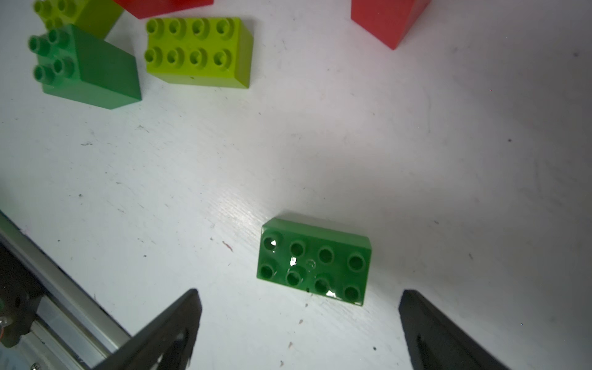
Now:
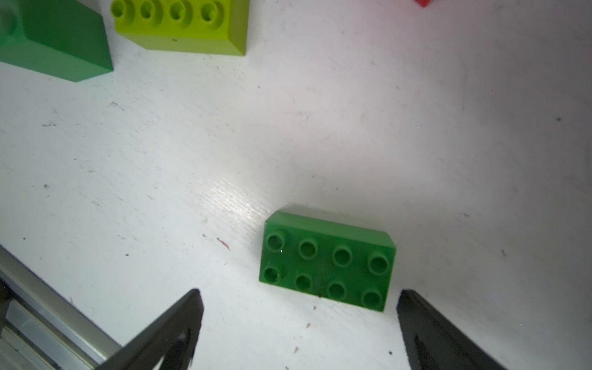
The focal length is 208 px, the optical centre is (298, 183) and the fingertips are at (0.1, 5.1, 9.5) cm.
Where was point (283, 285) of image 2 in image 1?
[276, 282]
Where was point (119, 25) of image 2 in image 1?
[149, 67]
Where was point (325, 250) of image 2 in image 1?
[311, 250]
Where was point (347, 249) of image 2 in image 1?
[329, 249]
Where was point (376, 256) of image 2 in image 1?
[354, 255]
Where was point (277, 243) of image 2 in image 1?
[272, 244]
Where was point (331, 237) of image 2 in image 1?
[317, 239]
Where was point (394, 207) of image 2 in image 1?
[373, 214]
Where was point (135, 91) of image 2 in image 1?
[158, 116]
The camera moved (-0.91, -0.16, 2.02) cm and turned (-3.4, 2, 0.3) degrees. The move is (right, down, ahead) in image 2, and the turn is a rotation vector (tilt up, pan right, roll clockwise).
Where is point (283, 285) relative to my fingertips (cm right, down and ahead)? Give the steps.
Same point in image 1: (276, 282)
Lens distortion: small, but non-square pixels can throw off triangulation
Estimated depth ≈ 10.4 cm
Right of the camera ≈ -0.7 cm
Down from the camera ≈ 4.8 cm
Offset = (right, down, depth) − fingertips = (-0.7, 4.8, 10.4) − (0.1, 5.1, 9.5) = (-0.8, -0.3, 0.9) cm
Between the fingers? maybe
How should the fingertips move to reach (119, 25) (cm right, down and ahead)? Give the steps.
Same point in image 1: (149, 67)
Lens distortion: small
Corrected for the turn = (149, 67) rotated by (3.4, -2, -0.3) degrees = (131, 48)
Parallax in y = 48 − 25 = 23 px
Pixels from centre = 48 − 183 = -135 px
Depth = (focal length × move down − pixels from centre × move ahead) / parallax = (208 × (-0.16) − (-135) × 2.02) / 23 = (-33.28 − (-272.7)) / 23 = 239.42 / 23 = 10.4 cm
Right of the camera ≈ -9.0 cm
Down from the camera ≈ -7.4 cm
Offset = (right, down, depth) − fingertips = (-9.0, -7.4, 10.4) − (0.1, 5.1, 9.5) = (-9.1, -12.5, 0.9) cm
Between the fingers? no
